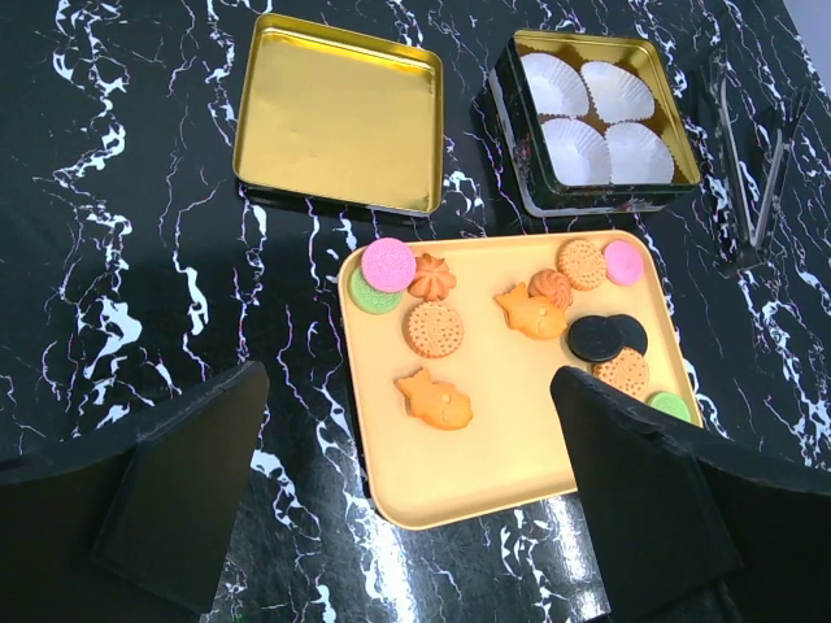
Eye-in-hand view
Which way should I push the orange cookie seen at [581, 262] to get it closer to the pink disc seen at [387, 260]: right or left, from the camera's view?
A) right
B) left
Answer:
B) left
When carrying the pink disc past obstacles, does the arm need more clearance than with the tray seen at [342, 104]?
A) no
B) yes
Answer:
A) no
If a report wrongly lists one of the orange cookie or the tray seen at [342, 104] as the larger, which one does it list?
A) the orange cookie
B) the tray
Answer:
A) the orange cookie
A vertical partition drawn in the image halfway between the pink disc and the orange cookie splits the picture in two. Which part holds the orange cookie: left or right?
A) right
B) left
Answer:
A) right
